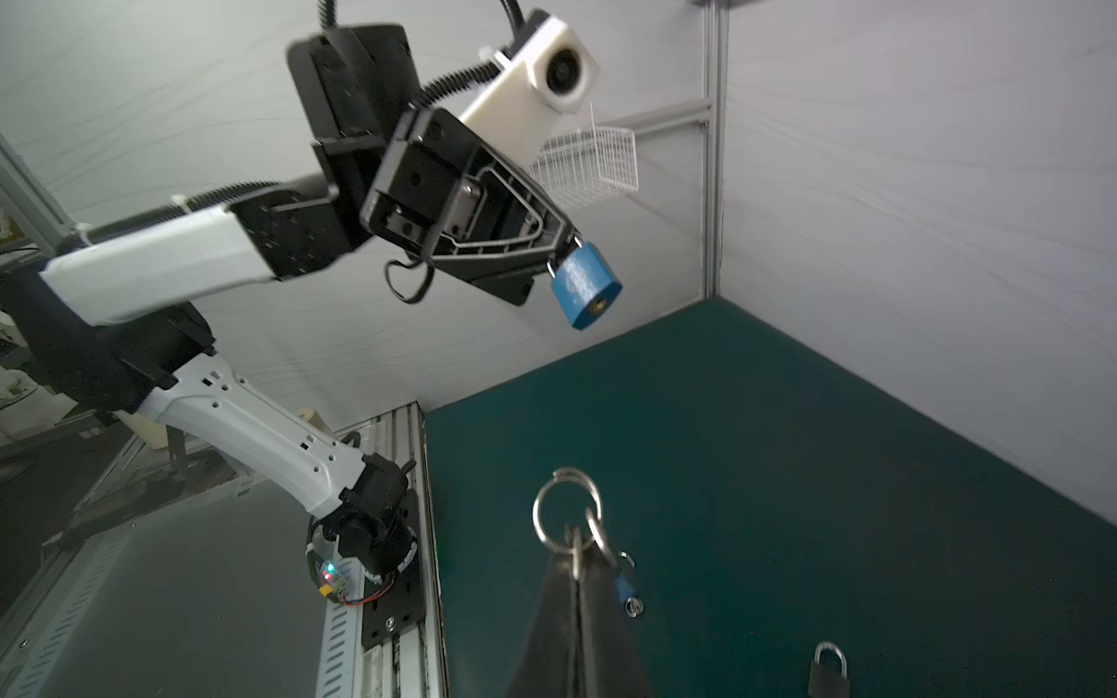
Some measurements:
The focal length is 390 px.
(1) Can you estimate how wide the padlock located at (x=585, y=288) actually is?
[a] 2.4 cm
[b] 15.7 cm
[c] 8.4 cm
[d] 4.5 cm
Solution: a
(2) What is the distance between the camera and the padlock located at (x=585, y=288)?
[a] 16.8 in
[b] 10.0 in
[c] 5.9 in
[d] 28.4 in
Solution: c
